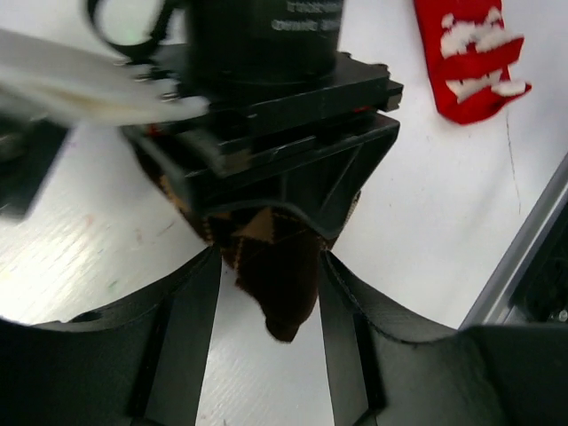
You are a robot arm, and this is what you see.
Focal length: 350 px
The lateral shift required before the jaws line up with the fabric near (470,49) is 15.0 cm right.
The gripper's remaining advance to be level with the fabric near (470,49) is 19.0 cm.
